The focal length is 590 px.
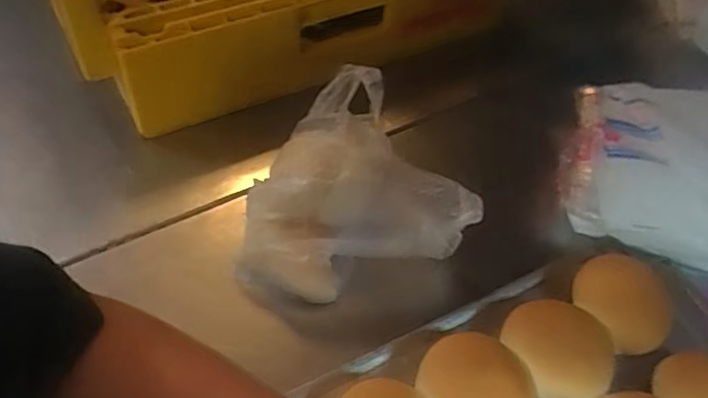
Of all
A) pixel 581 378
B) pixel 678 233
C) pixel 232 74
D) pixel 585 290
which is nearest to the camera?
pixel 581 378

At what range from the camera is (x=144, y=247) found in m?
0.551

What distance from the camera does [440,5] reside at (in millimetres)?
684

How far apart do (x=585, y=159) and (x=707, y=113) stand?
148 millimetres

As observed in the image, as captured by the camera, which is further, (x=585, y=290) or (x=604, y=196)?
(x=604, y=196)

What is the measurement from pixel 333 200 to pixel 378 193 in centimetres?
4.0

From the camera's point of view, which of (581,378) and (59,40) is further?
(59,40)

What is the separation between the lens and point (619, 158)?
0.601 metres

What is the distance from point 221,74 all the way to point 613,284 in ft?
1.456

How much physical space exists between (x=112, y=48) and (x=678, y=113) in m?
0.577

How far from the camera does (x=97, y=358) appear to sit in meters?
0.251

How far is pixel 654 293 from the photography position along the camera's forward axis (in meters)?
0.502

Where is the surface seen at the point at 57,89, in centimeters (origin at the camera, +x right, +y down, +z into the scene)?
(-32.1, -11.8, 63.5)

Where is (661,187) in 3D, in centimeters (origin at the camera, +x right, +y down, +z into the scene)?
(30.7, -1.2, 58.6)

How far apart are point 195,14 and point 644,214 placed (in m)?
0.473

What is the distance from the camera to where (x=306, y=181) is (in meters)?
0.510

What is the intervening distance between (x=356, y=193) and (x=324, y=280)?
81mm

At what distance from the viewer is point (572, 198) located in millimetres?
581

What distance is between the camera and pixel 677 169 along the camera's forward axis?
1.960ft

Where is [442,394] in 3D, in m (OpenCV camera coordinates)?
(0.068, 0.152, 0.454)

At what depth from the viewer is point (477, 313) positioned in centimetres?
52.1

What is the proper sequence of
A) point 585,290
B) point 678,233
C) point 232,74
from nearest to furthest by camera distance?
point 585,290
point 678,233
point 232,74

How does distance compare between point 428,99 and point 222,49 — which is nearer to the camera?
point 222,49
